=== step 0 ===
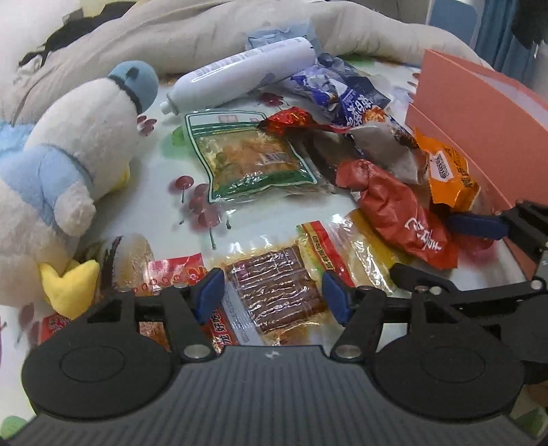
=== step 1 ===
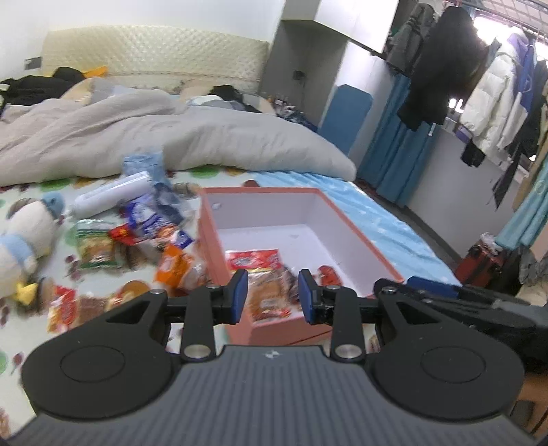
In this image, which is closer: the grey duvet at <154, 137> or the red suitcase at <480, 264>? The grey duvet
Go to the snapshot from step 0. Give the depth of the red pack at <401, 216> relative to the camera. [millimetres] Approximately 186mm
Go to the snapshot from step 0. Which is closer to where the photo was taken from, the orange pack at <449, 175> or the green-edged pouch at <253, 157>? The orange pack
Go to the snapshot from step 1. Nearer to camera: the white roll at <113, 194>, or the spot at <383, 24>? The white roll at <113, 194>
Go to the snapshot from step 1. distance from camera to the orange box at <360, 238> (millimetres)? Approximately 533mm
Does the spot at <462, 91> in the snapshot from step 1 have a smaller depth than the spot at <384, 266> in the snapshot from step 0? No
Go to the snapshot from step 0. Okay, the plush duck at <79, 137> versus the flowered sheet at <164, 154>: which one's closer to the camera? The plush duck
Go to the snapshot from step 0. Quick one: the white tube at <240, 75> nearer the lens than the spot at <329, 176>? No
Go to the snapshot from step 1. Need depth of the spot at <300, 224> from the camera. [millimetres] Approximately 711mm
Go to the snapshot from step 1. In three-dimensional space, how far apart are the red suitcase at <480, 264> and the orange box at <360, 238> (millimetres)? Approximately 1366mm
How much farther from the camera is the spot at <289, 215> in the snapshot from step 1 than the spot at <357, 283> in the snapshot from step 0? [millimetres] 513mm
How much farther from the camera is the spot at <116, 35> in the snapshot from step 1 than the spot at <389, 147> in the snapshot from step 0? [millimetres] 993mm
